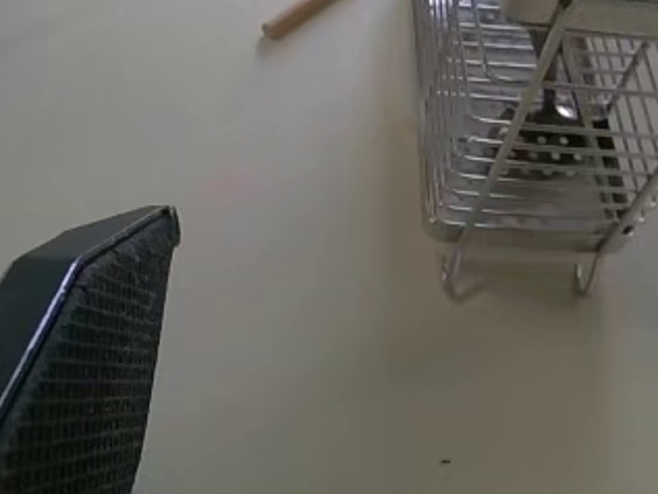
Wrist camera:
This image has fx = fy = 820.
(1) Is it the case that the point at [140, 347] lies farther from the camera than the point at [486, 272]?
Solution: no
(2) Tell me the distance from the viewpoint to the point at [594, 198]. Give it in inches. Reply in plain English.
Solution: Close to 11.9 inches.
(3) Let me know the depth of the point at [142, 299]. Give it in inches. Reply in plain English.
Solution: About 3.6 inches.
